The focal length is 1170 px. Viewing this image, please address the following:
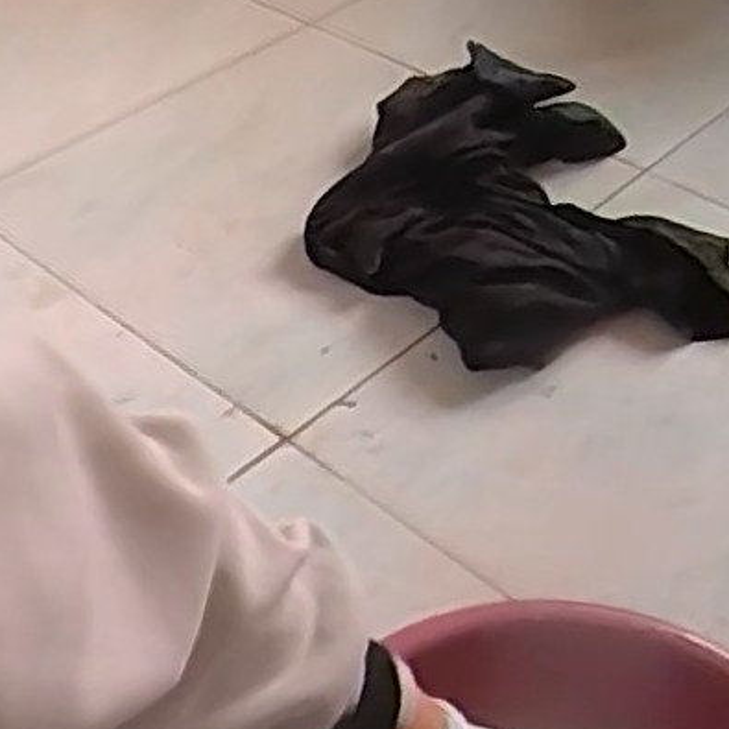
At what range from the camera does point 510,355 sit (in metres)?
0.991

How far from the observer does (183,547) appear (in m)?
0.356

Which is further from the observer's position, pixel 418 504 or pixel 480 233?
pixel 480 233

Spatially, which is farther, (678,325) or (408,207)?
(408,207)

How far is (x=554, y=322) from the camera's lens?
102.3 centimetres

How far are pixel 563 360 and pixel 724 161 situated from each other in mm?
415

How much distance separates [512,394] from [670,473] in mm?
156

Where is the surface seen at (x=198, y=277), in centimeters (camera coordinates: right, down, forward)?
(-16.6, -8.7, 117.7)

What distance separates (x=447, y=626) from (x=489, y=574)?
0.141 meters

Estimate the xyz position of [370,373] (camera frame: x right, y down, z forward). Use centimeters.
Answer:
(0.5, 0.8, 103.2)

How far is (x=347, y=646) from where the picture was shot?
42.7cm

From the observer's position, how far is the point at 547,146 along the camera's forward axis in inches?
49.65

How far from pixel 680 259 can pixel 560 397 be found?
18.0 centimetres

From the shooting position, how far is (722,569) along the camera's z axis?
84.0cm

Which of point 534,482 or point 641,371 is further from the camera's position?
point 641,371

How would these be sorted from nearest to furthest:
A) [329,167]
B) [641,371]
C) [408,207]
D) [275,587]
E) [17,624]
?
[17,624] < [275,587] < [641,371] < [408,207] < [329,167]

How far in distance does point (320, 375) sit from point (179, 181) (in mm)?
341

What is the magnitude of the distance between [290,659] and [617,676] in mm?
328

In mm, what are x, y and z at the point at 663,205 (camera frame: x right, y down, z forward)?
(307, -163, 1180)

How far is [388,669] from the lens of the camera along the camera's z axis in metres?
0.463

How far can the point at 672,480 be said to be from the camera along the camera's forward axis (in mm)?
917

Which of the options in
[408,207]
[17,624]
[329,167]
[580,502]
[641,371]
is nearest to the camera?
[17,624]

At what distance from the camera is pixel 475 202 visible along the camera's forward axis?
1144mm
